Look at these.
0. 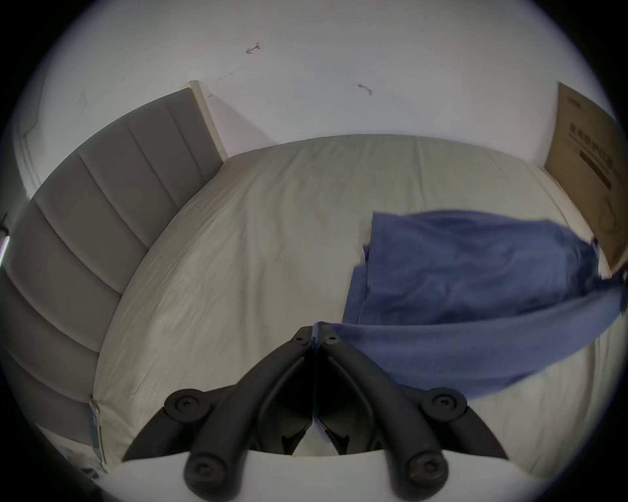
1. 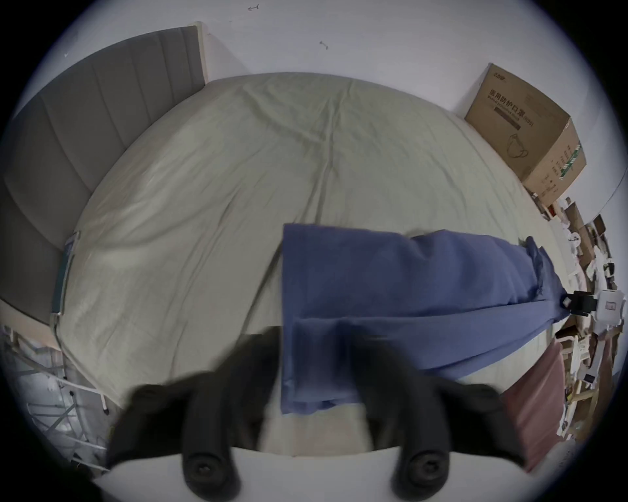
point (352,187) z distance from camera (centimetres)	23.2
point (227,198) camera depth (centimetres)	20.6
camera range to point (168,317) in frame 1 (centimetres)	13.7
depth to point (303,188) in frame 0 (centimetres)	36.0
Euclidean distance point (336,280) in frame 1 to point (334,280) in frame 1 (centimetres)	0.2
